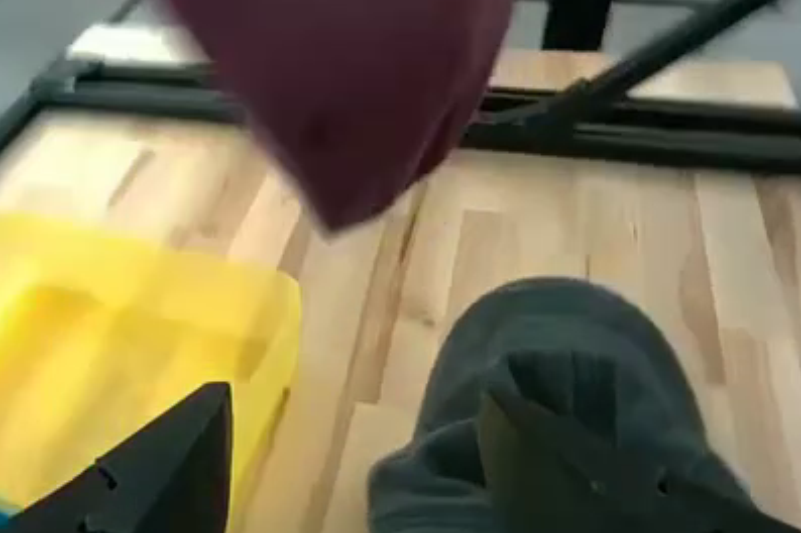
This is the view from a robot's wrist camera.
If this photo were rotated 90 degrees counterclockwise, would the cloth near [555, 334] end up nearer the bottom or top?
Top
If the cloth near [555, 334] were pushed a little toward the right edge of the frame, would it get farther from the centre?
Yes
